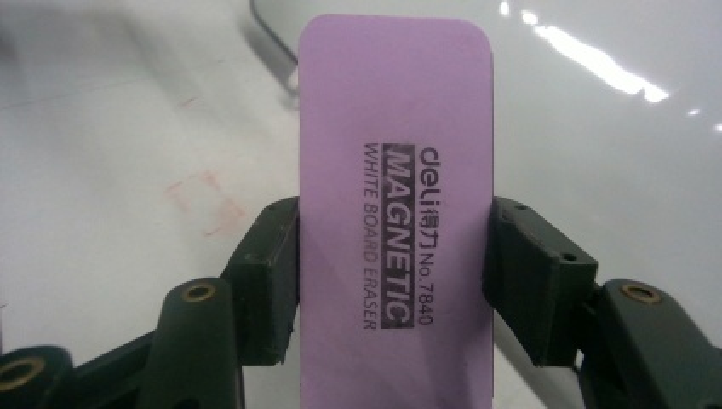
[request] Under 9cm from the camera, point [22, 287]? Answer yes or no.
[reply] No
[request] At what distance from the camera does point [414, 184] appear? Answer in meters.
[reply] Roughly 0.090m.
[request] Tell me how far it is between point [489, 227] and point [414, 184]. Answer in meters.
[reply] Roughly 0.021m in a straight line.
